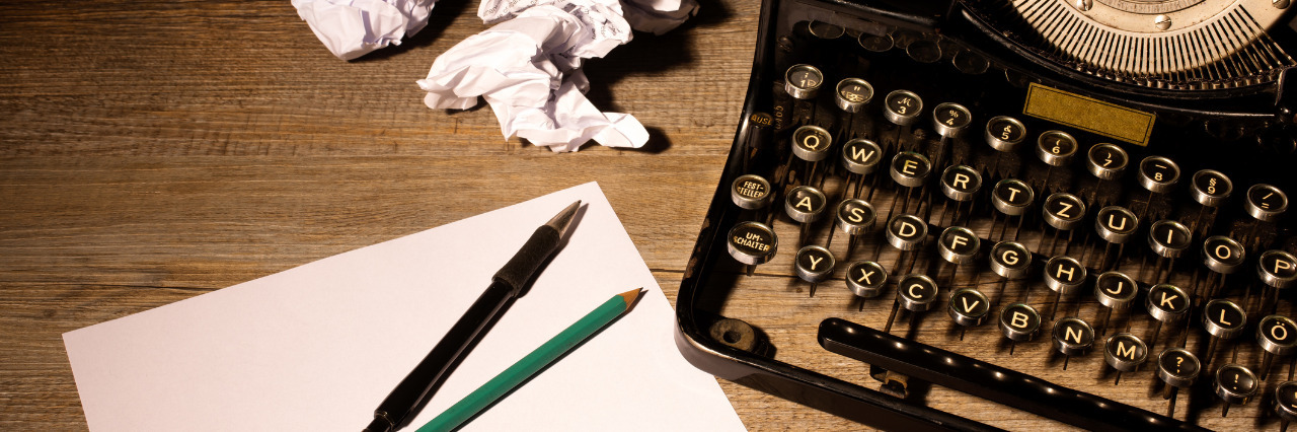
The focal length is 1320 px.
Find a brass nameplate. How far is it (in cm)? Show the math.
Location: (1088, 115)
Opposite edges: (1027, 97), (1152, 131)
Span in pixels = √((1152 - 1027)² + (131 - 97)²) = 130 px
Physical span ≈ 4.7 cm
Distance from the camera = focal length · physical span / span in pixels = 1320 · 4.7 / 130 = 47.7 cm
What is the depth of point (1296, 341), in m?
0.459
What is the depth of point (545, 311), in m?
0.494
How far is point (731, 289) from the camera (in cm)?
50.3
